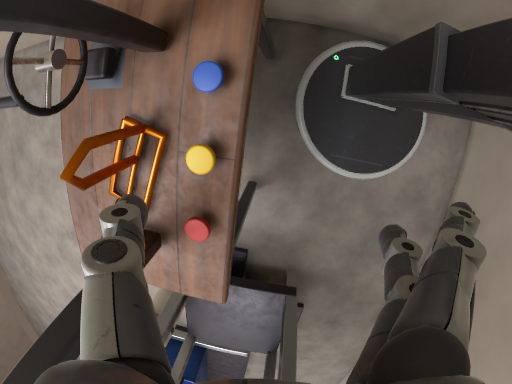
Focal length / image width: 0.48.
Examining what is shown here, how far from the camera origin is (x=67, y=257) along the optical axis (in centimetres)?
187.2

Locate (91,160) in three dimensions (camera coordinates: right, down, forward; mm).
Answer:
(-404, -77, 511)

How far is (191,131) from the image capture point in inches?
18.02

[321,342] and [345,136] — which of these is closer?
[345,136]

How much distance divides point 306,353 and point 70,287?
8.385 ft

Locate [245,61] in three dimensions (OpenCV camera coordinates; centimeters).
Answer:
(-1.9, -23.2, 39.8)

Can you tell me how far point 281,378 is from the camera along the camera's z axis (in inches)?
31.20

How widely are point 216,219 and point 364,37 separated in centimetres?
115.2

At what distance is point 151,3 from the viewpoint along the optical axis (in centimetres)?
36.7

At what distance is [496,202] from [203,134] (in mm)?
1355

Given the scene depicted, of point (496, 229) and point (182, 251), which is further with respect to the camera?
point (496, 229)

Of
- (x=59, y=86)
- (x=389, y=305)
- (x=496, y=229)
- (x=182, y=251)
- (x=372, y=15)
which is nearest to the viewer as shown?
(x=389, y=305)

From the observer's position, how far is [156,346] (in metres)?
0.063

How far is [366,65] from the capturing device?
621 millimetres

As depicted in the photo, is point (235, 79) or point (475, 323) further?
point (475, 323)

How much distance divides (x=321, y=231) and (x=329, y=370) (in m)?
1.701

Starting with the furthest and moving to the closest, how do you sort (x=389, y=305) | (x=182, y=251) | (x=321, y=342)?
(x=321, y=342) > (x=182, y=251) > (x=389, y=305)

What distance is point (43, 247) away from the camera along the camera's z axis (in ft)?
6.275

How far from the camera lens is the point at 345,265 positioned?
147.6 cm

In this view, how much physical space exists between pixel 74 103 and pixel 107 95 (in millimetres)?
117

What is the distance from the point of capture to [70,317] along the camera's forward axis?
276 millimetres

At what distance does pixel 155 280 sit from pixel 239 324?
39.37 inches

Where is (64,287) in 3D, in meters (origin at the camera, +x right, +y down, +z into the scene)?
(-2.203, 1.099, 2.098)
